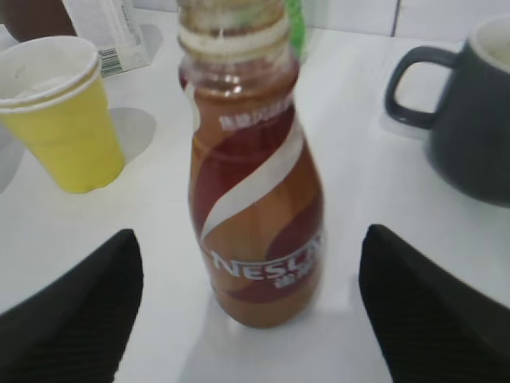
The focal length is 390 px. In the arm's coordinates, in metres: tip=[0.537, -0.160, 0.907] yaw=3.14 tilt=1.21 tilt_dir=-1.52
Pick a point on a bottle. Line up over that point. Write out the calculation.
Bottle: pixel (255, 183)
Going straight down, the gripper lands at: (253, 259)
Gap right in the picture ~ 0.003 m
Gap up in the picture ~ 0.008 m
Picture right, in the arm's axes = (cos(yaw), sin(yaw)) = (cos(3.14), sin(3.14)) = (-1.000, 0.002)
Picture up, in the arm's axes = (-sin(yaw), cos(yaw)) = (-0.002, -1.000)
Move = gap right * picture right + gap up * picture up = 0.003 * (-1.000, 0.002) + 0.008 * (-0.002, -1.000) = (-0.003, -0.008) m
Goal = tip + move = (0.537, -0.160) + (-0.003, -0.008) = (0.534, -0.168) m
Length of the move = sqrt((-0.003)**2 + (-0.008)**2) = 0.009 m
Already lined up (within 0.02 m)? 0.009 < 0.02, so yes
